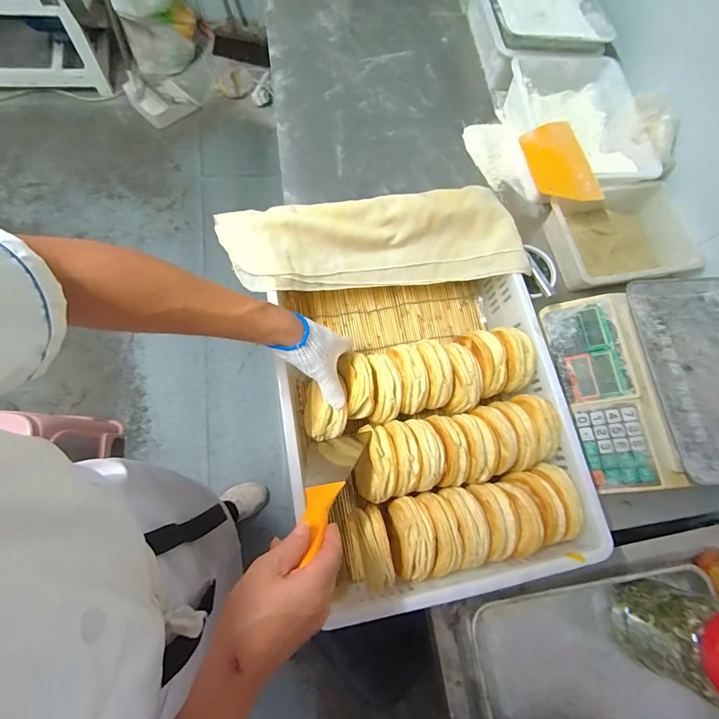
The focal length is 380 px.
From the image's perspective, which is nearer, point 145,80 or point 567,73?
point 567,73

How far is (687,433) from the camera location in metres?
0.600

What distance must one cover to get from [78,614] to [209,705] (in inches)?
5.01

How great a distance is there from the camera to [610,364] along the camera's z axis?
0.658 m

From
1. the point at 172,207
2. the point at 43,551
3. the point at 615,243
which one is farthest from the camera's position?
the point at 172,207

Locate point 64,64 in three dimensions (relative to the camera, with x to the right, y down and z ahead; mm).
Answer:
(-1519, -1519, 1976)

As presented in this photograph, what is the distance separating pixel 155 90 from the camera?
1.913 meters

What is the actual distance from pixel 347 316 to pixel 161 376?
1068mm

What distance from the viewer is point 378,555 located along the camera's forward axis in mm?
497

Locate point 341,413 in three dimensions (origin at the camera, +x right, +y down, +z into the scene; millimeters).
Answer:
(-26, 77, 550)

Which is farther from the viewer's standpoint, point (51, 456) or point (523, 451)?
point (523, 451)

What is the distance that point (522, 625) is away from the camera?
0.619 m

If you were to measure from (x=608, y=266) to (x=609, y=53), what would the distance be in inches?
22.24

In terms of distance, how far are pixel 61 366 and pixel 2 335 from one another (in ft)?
4.791

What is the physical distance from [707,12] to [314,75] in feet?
4.614

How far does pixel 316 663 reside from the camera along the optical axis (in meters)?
1.165

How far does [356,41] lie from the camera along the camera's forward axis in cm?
97.3

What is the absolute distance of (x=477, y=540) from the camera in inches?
20.44

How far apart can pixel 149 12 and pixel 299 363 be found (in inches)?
90.80

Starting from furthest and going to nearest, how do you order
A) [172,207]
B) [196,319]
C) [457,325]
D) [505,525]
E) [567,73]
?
[172,207] → [567,73] → [457,325] → [505,525] → [196,319]

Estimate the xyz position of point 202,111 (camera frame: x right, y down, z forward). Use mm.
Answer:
(-785, -1240, 1915)

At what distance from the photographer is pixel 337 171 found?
32.29 inches

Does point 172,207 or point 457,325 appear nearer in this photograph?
point 457,325
